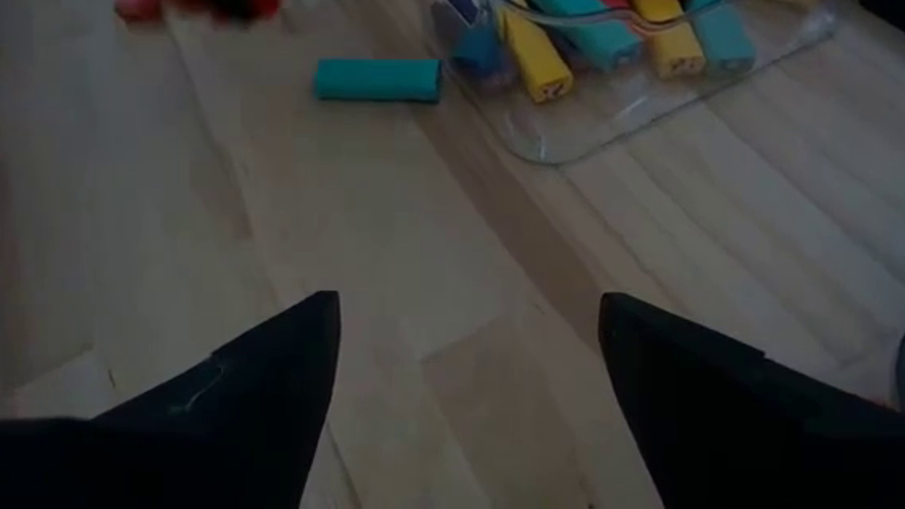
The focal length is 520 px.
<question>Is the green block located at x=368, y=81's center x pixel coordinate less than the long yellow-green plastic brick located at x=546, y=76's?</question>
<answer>yes</answer>
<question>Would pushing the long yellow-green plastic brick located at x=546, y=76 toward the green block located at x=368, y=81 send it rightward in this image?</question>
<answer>no</answer>
